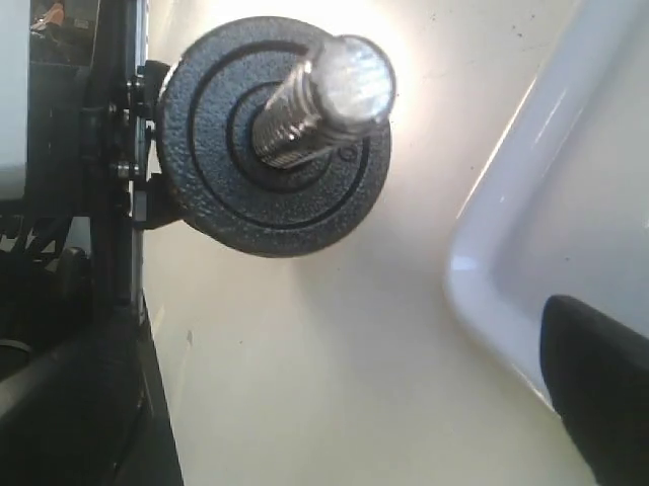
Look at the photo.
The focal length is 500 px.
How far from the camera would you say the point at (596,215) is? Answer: 16.0 centimeters
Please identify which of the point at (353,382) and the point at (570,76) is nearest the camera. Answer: The point at (570,76)
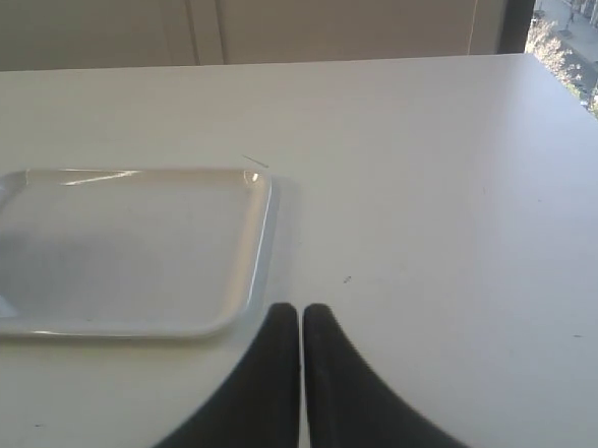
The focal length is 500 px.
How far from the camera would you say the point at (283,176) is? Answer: 43.2 centimeters
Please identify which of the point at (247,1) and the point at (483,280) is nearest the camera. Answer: The point at (483,280)
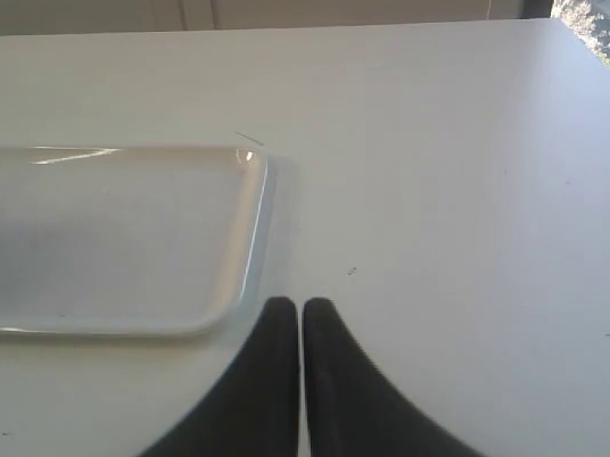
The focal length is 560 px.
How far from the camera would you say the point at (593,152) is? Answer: 42.3 centimeters
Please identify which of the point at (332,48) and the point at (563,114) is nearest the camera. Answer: The point at (563,114)
